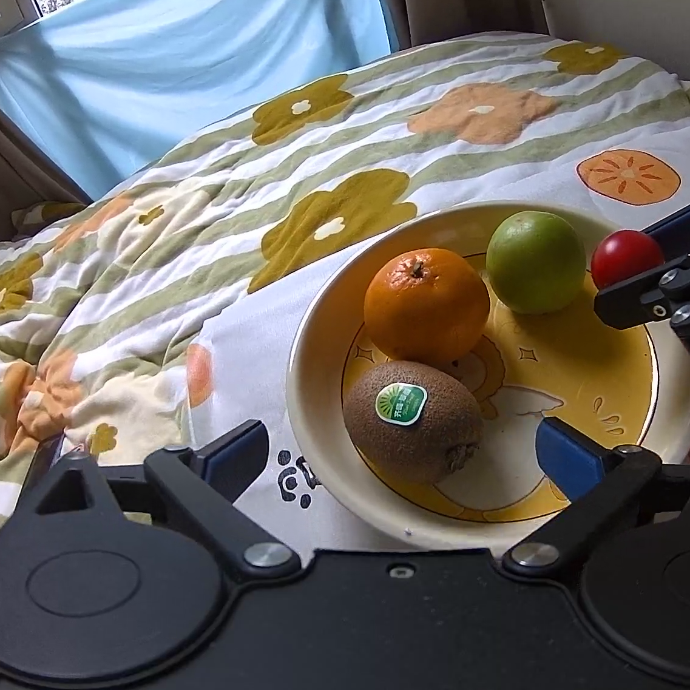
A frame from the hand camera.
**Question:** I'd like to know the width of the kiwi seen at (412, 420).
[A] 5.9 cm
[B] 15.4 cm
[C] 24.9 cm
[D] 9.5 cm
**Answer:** [A] 5.9 cm

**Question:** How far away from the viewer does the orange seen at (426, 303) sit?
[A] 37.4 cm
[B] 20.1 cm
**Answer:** [B] 20.1 cm

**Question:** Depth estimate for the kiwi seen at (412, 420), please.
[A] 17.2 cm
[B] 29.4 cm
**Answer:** [A] 17.2 cm

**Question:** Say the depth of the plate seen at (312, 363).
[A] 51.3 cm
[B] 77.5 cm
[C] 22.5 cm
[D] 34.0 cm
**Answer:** [C] 22.5 cm

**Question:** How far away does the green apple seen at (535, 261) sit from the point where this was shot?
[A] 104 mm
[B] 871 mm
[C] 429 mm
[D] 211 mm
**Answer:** [D] 211 mm

